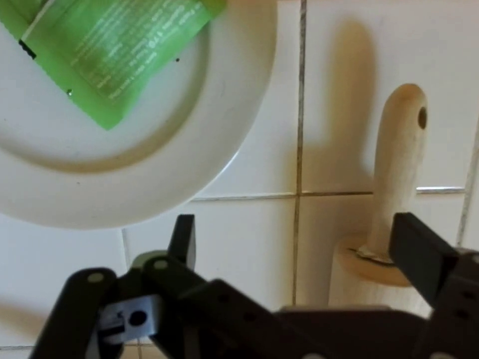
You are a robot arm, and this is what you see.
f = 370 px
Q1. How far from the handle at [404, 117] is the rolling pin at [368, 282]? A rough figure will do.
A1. Approx. 9 cm.

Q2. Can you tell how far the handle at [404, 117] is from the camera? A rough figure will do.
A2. Approx. 18 cm.

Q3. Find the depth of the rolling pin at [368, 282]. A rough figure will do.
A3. Approx. 20 cm.

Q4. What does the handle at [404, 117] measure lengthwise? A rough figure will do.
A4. Approx. 9 cm.

